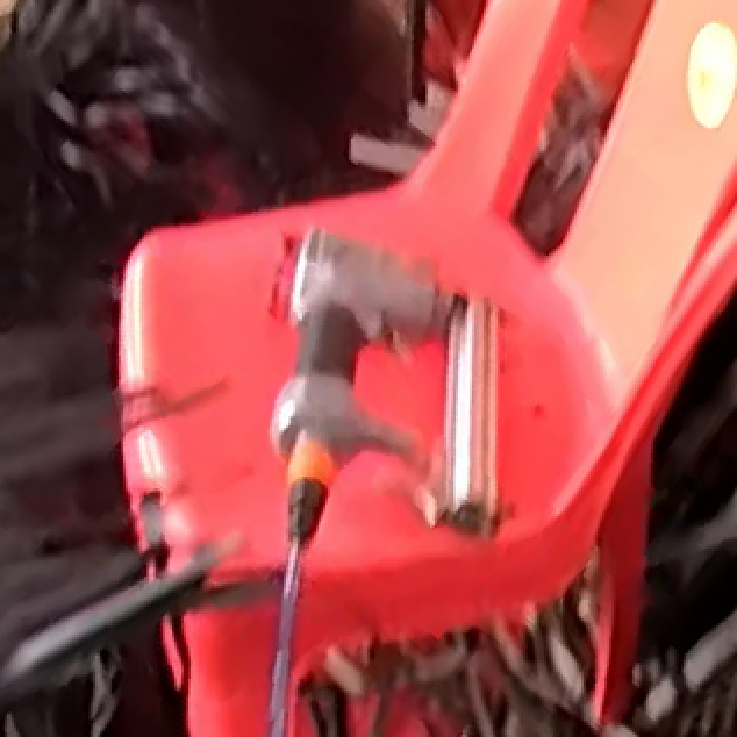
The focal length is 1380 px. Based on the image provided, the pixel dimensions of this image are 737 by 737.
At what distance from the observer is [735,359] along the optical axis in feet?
2.85

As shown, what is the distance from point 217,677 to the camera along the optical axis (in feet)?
2.75

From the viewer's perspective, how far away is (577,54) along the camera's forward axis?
36.34 inches

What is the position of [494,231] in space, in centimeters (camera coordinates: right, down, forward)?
(8.9, -9.7, 97.4)

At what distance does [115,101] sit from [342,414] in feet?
2.95

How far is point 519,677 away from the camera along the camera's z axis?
1130 millimetres

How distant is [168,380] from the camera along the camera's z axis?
0.98 meters

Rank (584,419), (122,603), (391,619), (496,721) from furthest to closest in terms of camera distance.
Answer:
(496,721)
(584,419)
(391,619)
(122,603)

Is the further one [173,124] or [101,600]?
[173,124]

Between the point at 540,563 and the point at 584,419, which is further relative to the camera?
the point at 584,419

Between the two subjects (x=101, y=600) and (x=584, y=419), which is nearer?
(x=101, y=600)

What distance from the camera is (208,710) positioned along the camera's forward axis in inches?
33.18

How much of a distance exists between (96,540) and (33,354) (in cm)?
10.2

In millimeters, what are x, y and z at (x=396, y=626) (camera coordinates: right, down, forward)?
(16, 147, 785)

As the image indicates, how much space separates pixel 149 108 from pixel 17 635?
117.7 centimetres

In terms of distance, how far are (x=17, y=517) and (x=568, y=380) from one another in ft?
1.54

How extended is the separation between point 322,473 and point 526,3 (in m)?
0.36

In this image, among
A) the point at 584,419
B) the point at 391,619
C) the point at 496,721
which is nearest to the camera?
the point at 391,619

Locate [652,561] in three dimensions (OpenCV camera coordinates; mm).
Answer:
(203, 138, 981)

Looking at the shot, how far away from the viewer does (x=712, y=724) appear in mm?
1040

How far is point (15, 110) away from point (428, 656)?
2.701ft

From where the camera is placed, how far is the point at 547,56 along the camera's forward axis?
936 mm

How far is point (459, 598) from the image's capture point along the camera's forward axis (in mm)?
792
